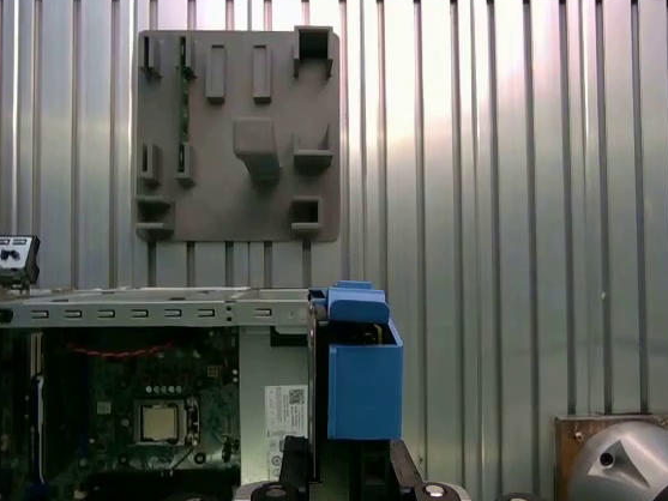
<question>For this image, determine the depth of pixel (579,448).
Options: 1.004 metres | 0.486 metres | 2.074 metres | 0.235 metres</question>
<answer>0.486 metres</answer>
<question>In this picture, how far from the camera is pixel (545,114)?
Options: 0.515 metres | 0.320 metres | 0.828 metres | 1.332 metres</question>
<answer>0.515 metres</answer>
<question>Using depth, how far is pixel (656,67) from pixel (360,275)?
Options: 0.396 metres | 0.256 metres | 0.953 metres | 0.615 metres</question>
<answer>0.396 metres</answer>
